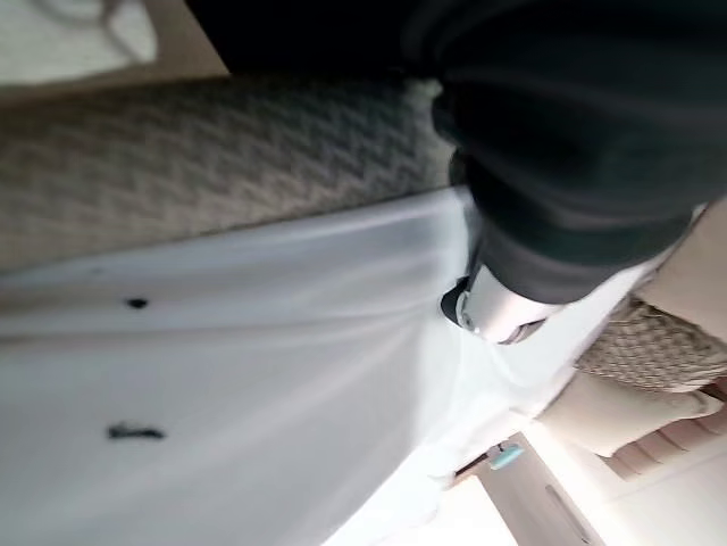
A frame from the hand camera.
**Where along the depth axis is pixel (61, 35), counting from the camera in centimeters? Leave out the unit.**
14.2

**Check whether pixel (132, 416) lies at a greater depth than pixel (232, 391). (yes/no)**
no

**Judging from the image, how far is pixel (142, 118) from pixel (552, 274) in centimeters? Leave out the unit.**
16.2

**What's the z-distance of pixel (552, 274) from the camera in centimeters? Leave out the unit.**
12.4

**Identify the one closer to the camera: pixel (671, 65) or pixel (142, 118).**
pixel (671, 65)

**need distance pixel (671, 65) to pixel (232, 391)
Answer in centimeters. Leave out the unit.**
15.8

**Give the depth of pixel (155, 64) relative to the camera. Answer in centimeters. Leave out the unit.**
16.2

